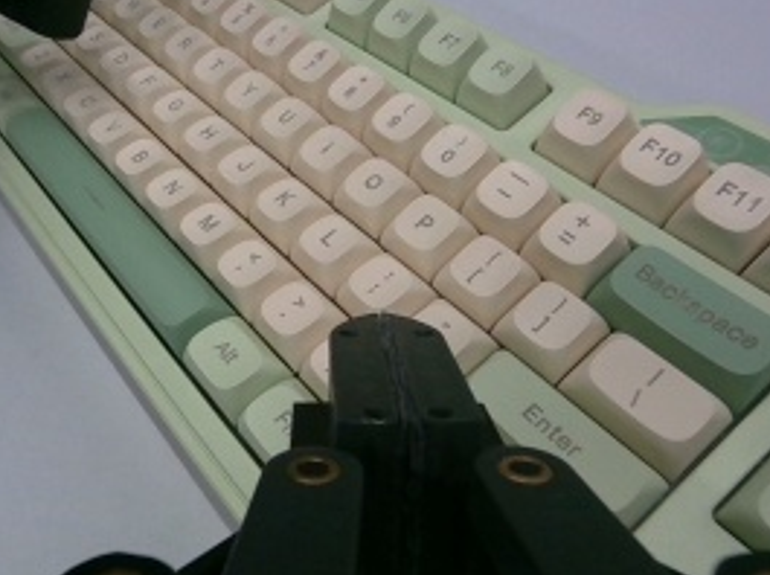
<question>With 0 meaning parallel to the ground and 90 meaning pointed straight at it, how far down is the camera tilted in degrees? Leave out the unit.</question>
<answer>55</answer>
